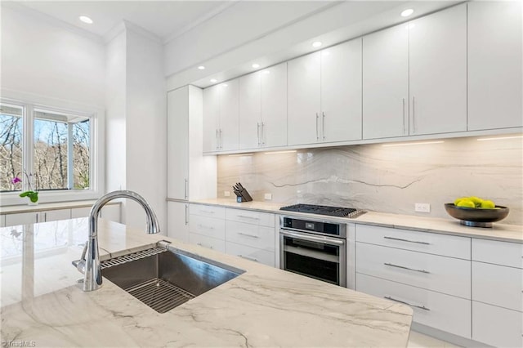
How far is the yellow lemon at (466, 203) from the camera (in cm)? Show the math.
Endpoints: (455, 204), (475, 205)
True size ≈ 14.2 cm
Size in the image = √((475 - 455)² + (205 - 204)²) = 20 px
Focal length ≈ 240 px
Distance = focal length × true size / size in the image = 240 × 14.2 / 20 = 170.4 cm
